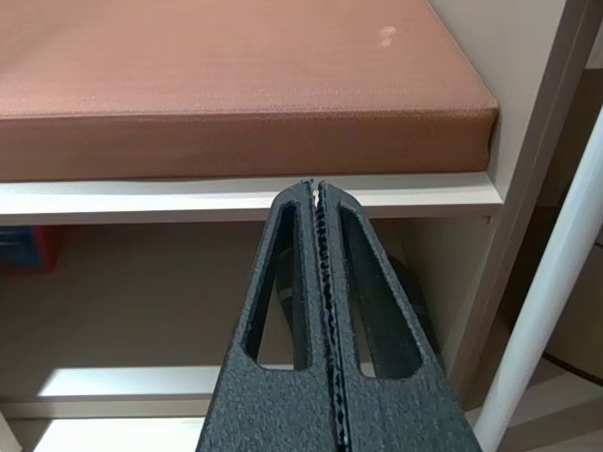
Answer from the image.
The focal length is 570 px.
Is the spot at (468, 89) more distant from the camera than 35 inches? No
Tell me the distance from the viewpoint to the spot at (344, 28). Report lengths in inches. Approximately 30.4 inches.
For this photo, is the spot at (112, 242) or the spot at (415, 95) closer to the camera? The spot at (415, 95) is in front.
